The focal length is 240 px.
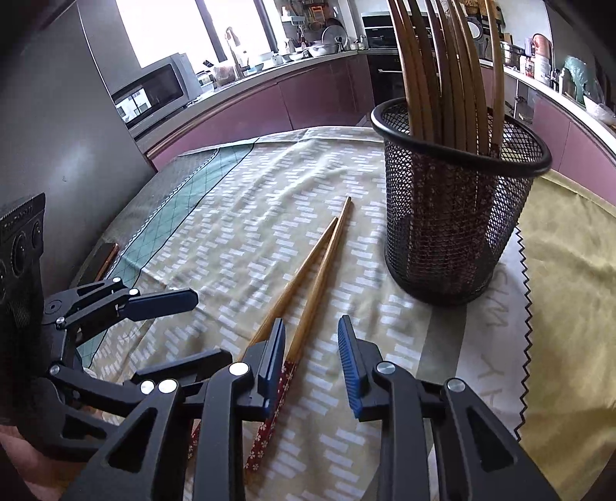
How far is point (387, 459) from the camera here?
0.045 metres

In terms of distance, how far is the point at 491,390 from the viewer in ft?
0.280

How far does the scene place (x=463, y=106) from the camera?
8.7 centimetres

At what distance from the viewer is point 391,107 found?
0.099 m

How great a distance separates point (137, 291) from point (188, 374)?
0.261 ft

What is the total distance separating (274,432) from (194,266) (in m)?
0.155

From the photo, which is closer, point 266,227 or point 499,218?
point 499,218

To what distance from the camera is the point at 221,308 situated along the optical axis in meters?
0.164

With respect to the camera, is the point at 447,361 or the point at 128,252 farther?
the point at 128,252

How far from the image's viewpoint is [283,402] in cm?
11.5

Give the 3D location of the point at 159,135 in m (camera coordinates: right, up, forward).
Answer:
(-0.438, 0.384, 0.508)

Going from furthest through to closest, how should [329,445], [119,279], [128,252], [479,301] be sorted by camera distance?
1. [128,252]
2. [119,279]
3. [479,301]
4. [329,445]

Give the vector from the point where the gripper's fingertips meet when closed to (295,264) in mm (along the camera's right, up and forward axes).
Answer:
(-11, 38, 44)

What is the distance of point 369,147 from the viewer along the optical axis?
0.252m

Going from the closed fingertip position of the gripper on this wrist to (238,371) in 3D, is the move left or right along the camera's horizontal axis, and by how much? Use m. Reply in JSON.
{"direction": "left", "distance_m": 0.027}

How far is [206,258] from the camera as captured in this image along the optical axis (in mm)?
202

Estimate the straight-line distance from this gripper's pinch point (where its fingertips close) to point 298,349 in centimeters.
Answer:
1.4

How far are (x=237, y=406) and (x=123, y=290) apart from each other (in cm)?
13.4

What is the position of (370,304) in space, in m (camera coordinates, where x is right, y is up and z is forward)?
(0.037, -0.023, 0.140)

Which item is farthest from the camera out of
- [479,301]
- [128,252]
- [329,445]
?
[128,252]

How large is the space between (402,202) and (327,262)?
0.242 feet

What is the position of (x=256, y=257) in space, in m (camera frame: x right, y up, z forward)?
(-0.042, 0.008, 0.186)

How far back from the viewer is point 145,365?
0.479 feet

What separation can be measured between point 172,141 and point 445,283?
2.501ft

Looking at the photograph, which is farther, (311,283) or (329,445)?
(311,283)

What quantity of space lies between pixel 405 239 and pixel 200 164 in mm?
382

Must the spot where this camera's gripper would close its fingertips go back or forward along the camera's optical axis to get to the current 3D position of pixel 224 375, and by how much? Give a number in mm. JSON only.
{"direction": "back", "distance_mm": 55}
